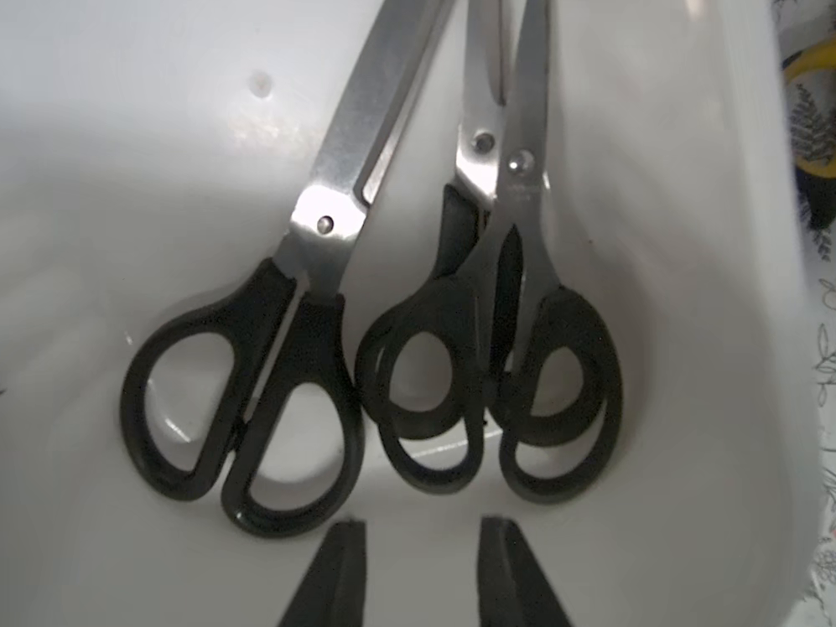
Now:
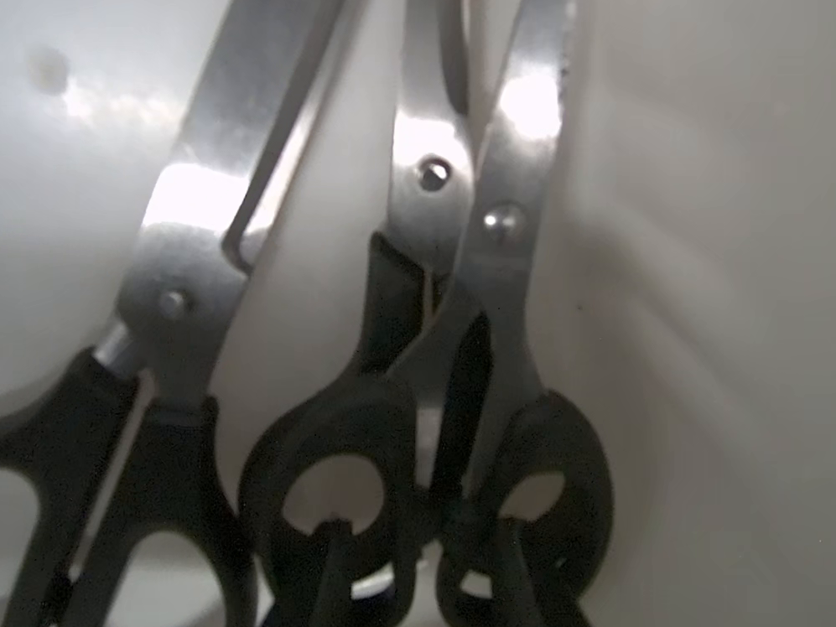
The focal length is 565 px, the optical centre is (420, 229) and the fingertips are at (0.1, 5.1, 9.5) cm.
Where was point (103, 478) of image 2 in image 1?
[270, 348]
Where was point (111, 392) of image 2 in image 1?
[281, 283]
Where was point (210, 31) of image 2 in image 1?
[353, 61]
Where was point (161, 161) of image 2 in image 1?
[321, 138]
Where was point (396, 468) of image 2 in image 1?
[461, 349]
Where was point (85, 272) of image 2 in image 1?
[271, 212]
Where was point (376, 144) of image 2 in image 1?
[449, 128]
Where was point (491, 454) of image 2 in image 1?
[528, 333]
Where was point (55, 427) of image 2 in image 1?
[246, 306]
